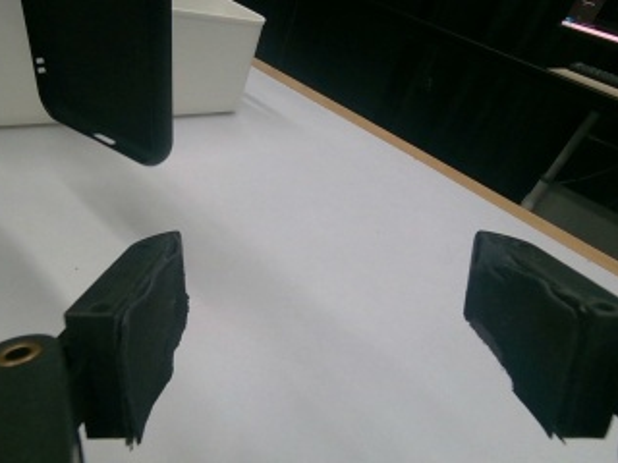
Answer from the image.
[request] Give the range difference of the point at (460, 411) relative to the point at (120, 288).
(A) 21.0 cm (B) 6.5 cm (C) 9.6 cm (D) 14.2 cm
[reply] (D)
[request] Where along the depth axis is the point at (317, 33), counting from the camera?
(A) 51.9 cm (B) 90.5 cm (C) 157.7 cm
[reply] (C)
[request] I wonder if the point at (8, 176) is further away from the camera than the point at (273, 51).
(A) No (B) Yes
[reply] (A)
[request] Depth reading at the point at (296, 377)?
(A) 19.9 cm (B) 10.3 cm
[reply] (A)
